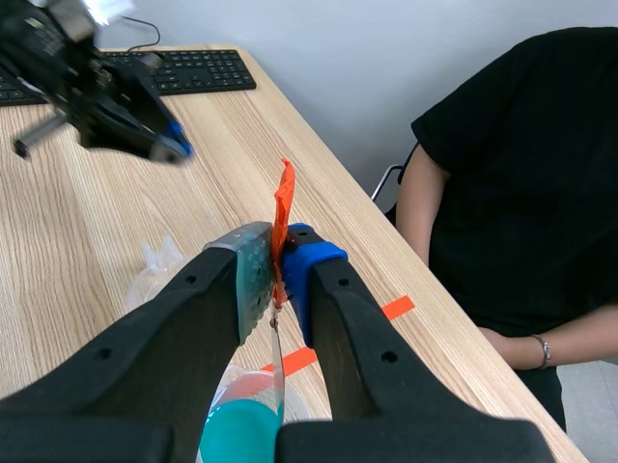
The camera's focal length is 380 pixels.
Tell me the distance from the camera to pixel [156, 128]. Answer in millimeters. Roughly is fine. Answer: Its depth is about 332 mm.
Tell me the distance from the camera to pixel [125, 78]. Answer in millimeters. Roughly is fine. Answer: Its depth is about 312 mm.
Tell me the distance from the camera to pixel [24, 137]. Answer in millimeters. Roughly is fine. Answer: Its depth is about 264 mm.
Tell me the distance from the camera to pixel [143, 379]. Answer in millimeters. Roughly is fine. Answer: Its depth is about 65 mm.
Tell me the distance from the camera to pixel [23, 347]. Answer in millimeters. Roughly is fine. Answer: Its depth is about 363 mm.
Tell me the distance from the camera to pixel [184, 302]. Answer in millimeters. Roughly is fine. Answer: Its depth is about 78 mm.
At what distance from the camera does pixel [251, 392] appear (millimeters)? Roughly is fine. Answer: Approximately 388 mm.
Calculate the distance from pixel [251, 392] to pixel [24, 137]. Answer in millimeters. Roughly is fine. Answer: My estimate is 299 mm.
